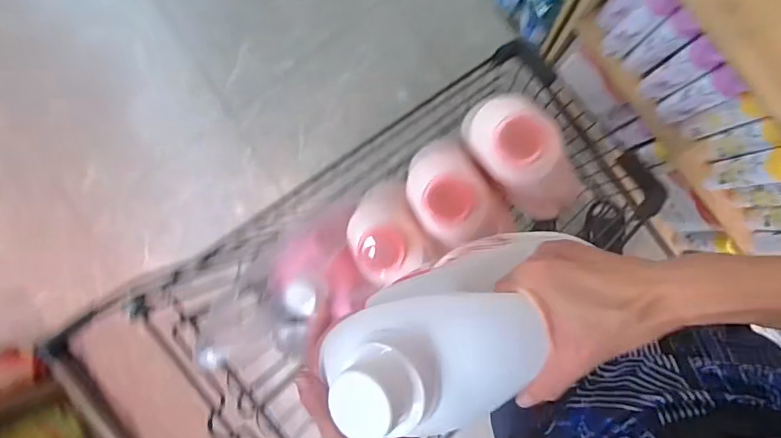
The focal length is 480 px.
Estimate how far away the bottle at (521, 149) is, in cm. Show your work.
Endpoints: (482, 101), (569, 206)
Actual size ≈ 19.5 cm
Size in pixels = √((569 − 482)² + (206 − 101)²) = 136 px
Distance = focal length × actual size / size in pixels = 480 × 19.5 / 136 = 68.8 cm
